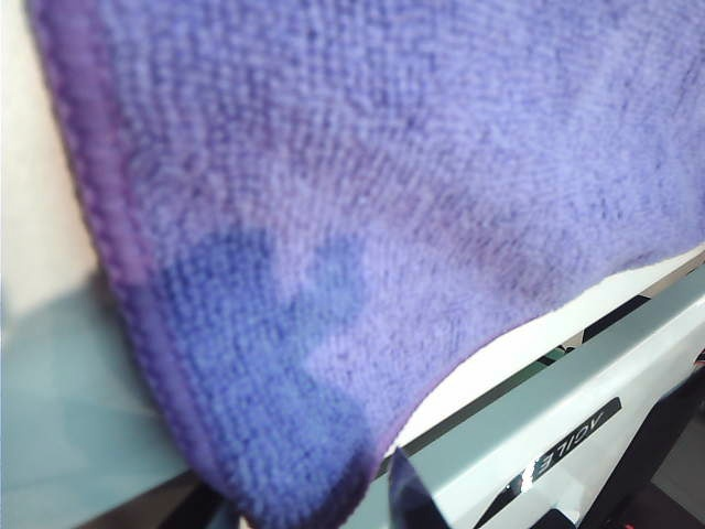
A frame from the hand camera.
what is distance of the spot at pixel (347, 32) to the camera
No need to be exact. 6 cm
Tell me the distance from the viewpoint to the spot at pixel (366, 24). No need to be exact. 7 cm
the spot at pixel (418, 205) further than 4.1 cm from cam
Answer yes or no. yes
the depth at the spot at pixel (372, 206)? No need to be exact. 8 cm
